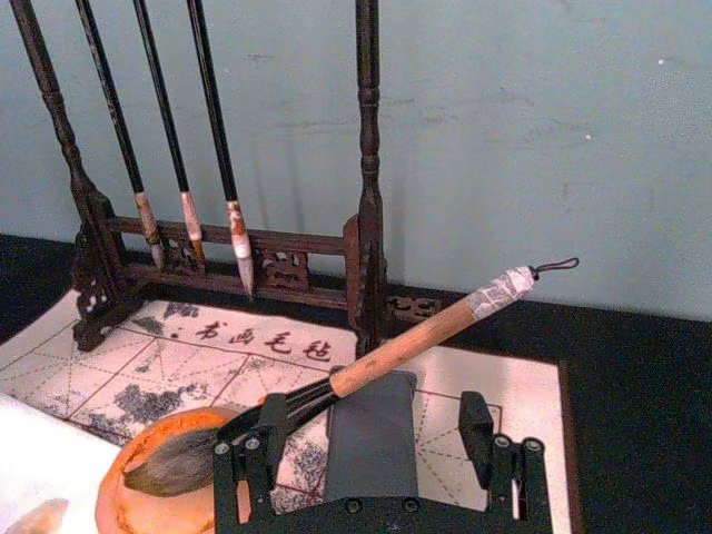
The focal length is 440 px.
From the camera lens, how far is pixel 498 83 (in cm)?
34.3

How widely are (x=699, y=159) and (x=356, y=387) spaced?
0.31 m

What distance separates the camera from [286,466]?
0.27 metres

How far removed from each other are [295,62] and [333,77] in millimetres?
37

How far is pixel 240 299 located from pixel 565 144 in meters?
0.33

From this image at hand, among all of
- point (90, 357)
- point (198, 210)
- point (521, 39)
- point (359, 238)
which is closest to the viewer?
point (359, 238)

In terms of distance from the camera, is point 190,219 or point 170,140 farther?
point 190,219

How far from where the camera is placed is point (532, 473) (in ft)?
0.42

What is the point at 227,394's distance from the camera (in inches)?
13.11

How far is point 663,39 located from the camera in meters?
0.30

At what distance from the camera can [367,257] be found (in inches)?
11.83

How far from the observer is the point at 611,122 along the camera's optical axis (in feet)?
1.09

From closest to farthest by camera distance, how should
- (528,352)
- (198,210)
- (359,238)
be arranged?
(359,238), (528,352), (198,210)

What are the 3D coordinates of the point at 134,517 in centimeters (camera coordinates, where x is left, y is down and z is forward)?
(11.8, 13.5, 23.3)

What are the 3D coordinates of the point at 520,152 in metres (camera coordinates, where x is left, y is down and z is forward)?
(-0.139, -0.096, 0.364)

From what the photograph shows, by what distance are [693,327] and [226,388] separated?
0.39 meters

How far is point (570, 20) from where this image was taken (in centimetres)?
30.9

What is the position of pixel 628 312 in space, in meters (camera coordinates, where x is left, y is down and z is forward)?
(-0.256, 0.042, 0.405)

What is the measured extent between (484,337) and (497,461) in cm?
25.3

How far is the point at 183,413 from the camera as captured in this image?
29.6cm

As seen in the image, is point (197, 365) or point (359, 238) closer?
point (359, 238)

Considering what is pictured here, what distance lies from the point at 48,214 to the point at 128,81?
0.27 metres

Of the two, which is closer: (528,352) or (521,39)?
(521,39)
